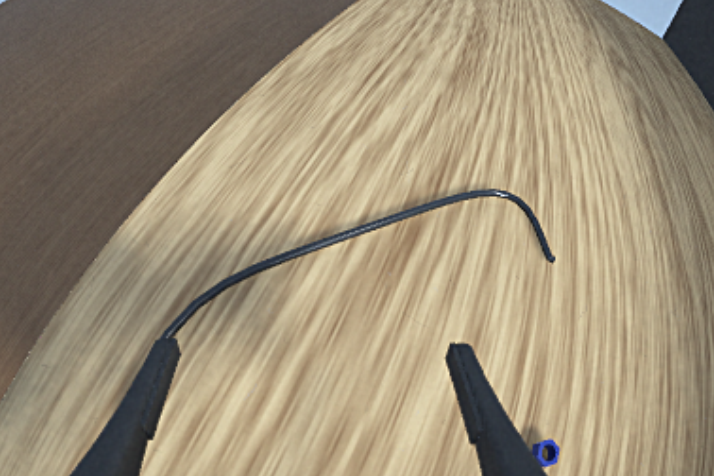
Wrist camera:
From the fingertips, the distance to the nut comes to 5.4in.
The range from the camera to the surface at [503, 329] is 7.5in.
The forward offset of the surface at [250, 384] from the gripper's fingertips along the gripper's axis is 1.0in.
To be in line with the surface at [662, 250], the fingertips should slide 11.2in right.
